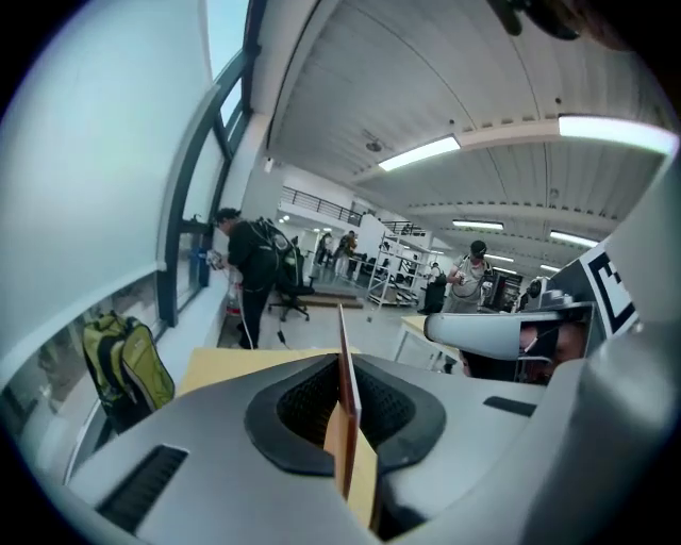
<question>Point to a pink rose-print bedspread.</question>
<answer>I don't see any pink rose-print bedspread in this image.</answer>
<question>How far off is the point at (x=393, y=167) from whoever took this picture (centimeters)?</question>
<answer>~197 centimetres</answer>
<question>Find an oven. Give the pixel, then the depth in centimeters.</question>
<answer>No oven in view, so I can't say.</answer>
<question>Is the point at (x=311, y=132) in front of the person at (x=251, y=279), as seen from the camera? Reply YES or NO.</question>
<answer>NO</answer>
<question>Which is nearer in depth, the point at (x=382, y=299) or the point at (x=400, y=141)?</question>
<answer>The point at (x=400, y=141)</answer>
